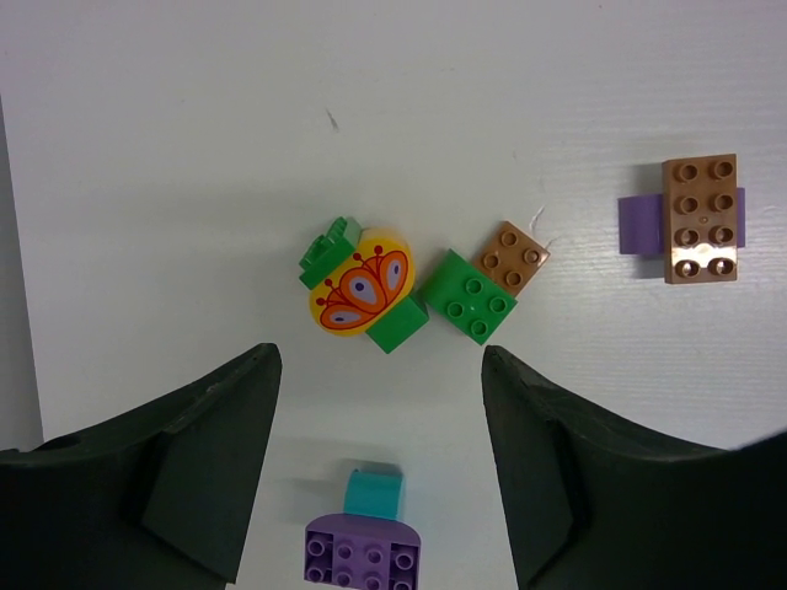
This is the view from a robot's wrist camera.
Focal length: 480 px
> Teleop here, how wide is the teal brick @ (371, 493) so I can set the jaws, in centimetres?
3.3 cm
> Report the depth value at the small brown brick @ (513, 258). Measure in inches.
10.8 in
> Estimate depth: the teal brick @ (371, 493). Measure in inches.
11.0 in
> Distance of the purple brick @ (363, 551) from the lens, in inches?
10.0 in
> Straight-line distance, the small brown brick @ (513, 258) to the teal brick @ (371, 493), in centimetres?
15.8 cm
